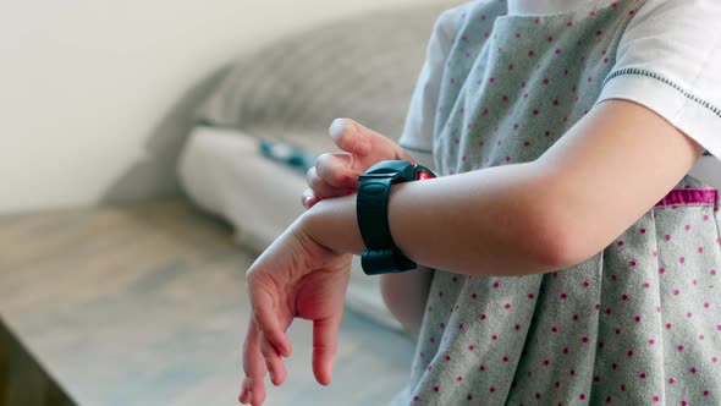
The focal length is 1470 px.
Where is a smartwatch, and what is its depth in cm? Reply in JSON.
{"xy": [379, 214], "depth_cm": 80.3}
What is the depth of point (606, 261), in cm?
85.1
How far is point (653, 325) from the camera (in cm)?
84.0
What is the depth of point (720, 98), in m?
0.77
